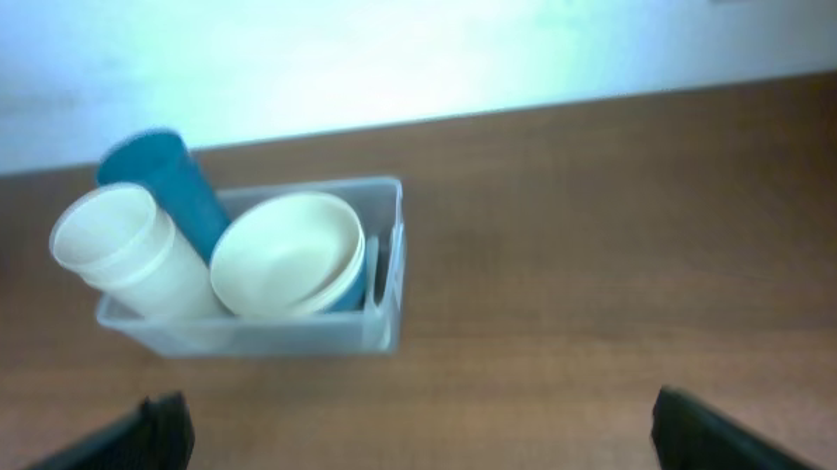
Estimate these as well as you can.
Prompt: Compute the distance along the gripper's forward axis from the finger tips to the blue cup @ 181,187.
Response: 371 mm

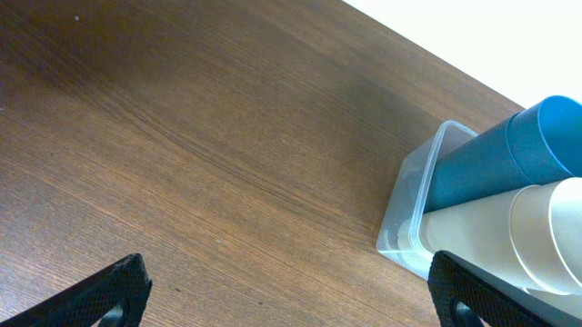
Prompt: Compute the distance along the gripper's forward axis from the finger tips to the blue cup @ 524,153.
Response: 173 mm

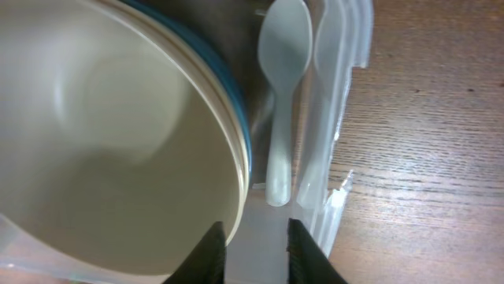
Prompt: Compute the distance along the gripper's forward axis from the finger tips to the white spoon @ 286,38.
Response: 112 mm

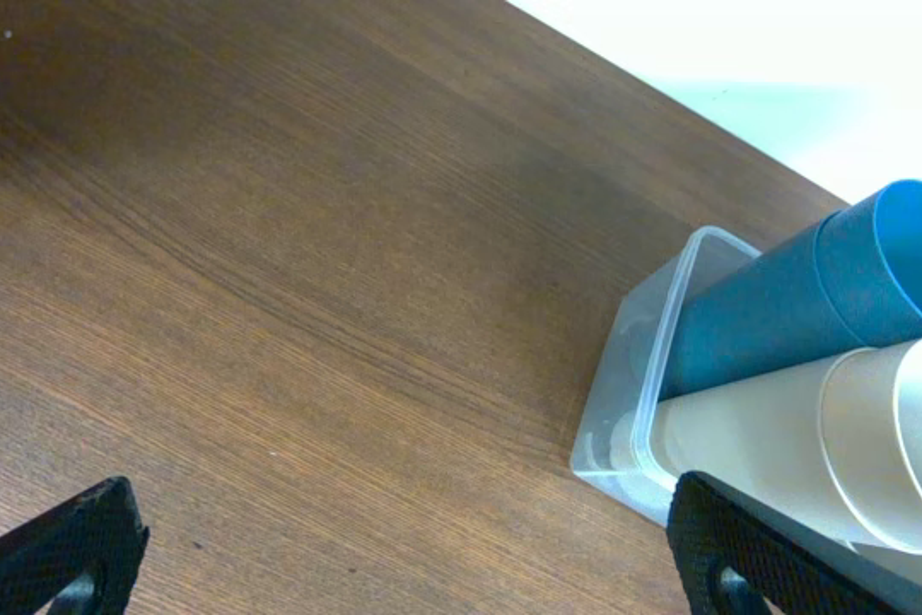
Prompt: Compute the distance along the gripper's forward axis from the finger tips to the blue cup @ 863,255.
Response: 174 mm

